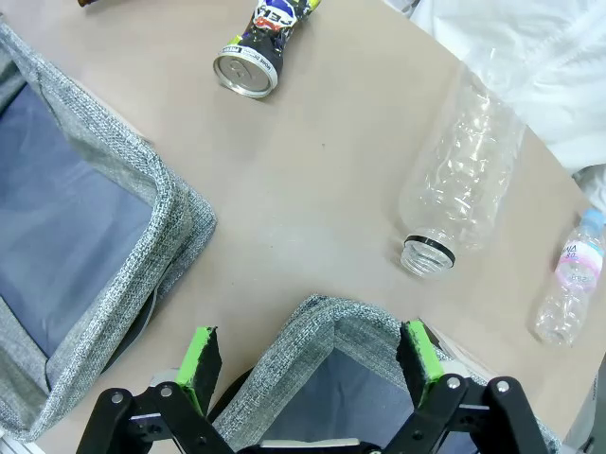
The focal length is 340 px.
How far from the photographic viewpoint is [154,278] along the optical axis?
0.189m

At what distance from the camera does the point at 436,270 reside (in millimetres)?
244

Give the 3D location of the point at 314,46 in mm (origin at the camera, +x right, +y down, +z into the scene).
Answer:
(12, -186, 303)

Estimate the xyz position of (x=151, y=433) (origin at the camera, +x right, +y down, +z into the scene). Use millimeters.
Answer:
(-47, 62, 86)

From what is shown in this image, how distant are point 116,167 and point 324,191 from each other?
0.165 m

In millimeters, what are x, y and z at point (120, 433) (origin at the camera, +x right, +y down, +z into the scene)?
(-51, 56, 75)

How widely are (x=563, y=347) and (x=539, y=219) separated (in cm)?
15.6

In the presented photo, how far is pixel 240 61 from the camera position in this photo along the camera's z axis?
24.2 centimetres

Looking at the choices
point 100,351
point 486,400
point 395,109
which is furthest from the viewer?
point 395,109

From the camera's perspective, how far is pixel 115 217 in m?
0.248

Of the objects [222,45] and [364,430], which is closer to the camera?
[364,430]

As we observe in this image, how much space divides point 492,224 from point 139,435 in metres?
0.332

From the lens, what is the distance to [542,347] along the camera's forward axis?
295 mm

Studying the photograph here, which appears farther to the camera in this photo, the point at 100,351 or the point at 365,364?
the point at 365,364

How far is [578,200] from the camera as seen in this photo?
0.335m

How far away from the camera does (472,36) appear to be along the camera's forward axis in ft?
1.106

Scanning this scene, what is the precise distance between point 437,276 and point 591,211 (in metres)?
0.238

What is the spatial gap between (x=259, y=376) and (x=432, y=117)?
0.283 metres

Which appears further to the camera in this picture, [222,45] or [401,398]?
[222,45]

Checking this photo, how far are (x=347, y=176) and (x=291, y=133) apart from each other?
61 millimetres

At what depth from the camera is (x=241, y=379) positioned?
0.810 ft

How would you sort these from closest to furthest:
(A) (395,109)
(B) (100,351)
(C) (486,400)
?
(C) (486,400)
(B) (100,351)
(A) (395,109)

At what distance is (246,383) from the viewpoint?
0.561ft
